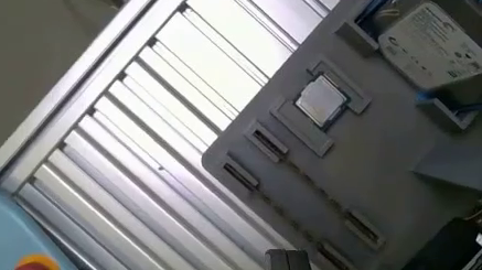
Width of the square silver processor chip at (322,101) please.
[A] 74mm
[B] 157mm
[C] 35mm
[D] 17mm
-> C
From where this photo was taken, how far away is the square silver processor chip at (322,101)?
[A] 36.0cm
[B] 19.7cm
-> A
